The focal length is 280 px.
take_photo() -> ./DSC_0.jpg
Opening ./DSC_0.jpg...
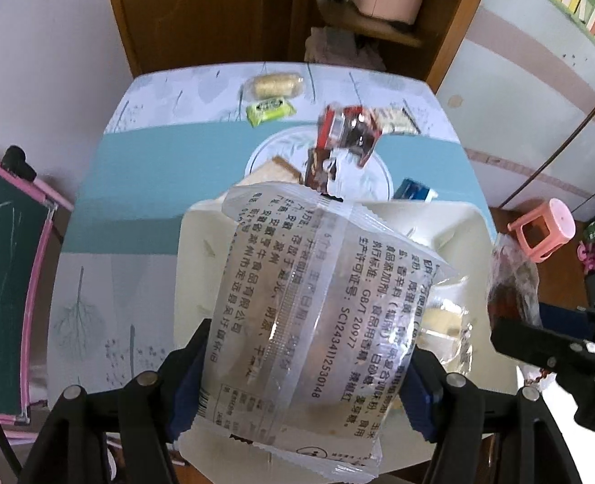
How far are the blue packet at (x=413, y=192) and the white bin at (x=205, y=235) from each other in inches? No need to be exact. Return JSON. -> {"answer_in": 11}
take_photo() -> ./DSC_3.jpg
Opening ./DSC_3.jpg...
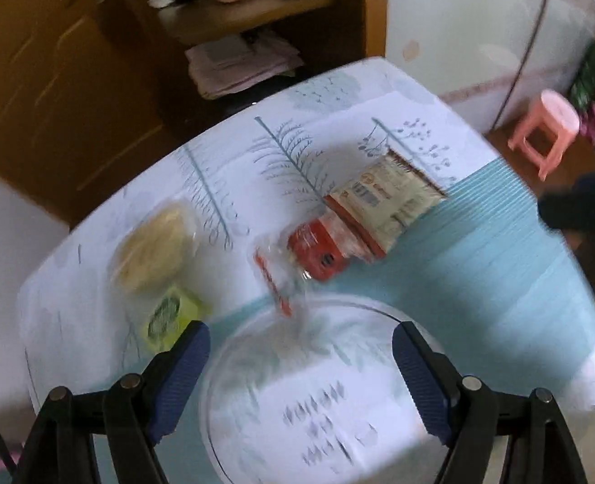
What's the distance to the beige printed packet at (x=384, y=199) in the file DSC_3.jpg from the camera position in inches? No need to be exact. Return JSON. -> {"answer_in": 8}
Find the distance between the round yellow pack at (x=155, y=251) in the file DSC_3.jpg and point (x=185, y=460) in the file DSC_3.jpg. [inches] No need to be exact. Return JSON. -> {"answer_in": 7}
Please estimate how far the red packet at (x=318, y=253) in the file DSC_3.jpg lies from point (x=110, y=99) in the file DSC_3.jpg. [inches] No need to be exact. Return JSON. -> {"answer_in": 42}
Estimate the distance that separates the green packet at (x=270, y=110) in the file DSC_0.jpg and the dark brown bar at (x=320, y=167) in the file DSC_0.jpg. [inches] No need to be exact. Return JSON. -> {"answer_in": 5}
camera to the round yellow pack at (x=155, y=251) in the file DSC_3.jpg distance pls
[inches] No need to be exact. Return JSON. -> {"answer_in": 8}
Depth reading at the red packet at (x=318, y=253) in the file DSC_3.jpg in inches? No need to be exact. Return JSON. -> {"answer_in": 7}
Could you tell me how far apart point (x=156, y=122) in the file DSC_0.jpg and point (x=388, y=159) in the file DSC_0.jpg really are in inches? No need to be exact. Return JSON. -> {"answer_in": 15}
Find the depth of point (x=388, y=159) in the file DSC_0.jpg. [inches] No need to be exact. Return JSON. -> {"answer_in": 16}
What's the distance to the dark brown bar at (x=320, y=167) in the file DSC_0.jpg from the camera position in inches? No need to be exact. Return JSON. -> {"answer_in": 14}
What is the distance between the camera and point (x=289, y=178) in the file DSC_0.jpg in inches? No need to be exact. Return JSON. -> {"answer_in": 14}
